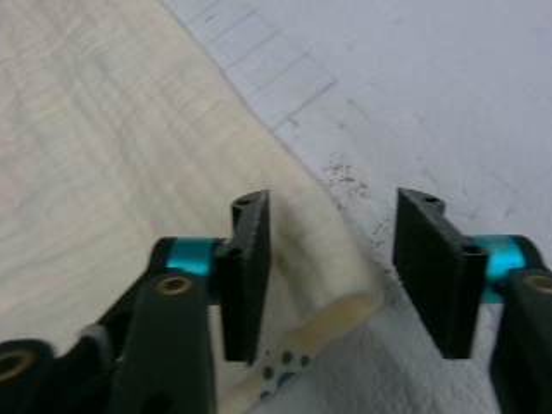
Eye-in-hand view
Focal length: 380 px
**Question:** How far from the camera would you say pixel (x=95, y=66) is? I need it in millimetres. No need to be exact.
**Answer:** 178 mm

**Question:** Tell me how far it is between pixel (x=313, y=188) and pixel (x=107, y=188). I need it in millimetres. No need to be exact.
**Answer:** 78 mm

**Question:** how far away is pixel (x=100, y=37) from the camera in this shot
I need it in millimetres. No need to be exact.
**Answer:** 186 mm

**Question:** Which is more close to camera, pixel (x=313, y=188) or pixel (x=107, y=188)?
**Answer:** pixel (x=313, y=188)

**Question:** I'd like the distance from the camera to pixel (x=292, y=314). I need it in millimetres. No need to be exact.
**Answer:** 95 mm

